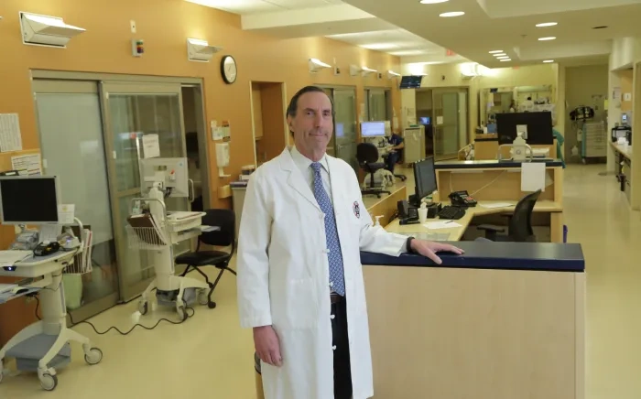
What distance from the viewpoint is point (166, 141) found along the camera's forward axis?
6324 millimetres

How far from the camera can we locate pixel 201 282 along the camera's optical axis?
5.29 meters

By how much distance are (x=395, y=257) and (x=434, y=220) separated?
265 cm

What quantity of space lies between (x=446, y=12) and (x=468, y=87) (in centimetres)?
1252

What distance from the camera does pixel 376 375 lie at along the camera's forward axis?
2.54 meters

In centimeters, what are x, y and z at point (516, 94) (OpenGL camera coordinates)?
(574, 308, -1723)

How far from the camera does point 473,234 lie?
5.68m

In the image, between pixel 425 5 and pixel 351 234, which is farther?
pixel 425 5

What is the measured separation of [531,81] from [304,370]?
16.9 metres

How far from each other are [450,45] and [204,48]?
3399 millimetres

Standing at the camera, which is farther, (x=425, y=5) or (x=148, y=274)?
(x=148, y=274)

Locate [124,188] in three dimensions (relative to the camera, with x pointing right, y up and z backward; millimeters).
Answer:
(-1884, 110, -5660)

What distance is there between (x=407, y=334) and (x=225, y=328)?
256 centimetres

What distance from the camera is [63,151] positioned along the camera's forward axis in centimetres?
495

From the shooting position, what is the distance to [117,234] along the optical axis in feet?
17.9

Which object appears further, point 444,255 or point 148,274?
point 148,274

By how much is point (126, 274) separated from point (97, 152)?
1.20 m

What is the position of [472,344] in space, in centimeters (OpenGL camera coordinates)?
(61, -58, -235)

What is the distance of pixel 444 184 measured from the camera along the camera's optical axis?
19.8 ft

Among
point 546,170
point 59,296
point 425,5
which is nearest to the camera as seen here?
point 59,296

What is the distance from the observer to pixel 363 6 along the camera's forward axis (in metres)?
4.56

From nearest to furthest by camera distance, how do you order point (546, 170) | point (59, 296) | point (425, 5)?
point (59, 296), point (425, 5), point (546, 170)

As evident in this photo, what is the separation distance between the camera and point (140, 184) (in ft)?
18.3
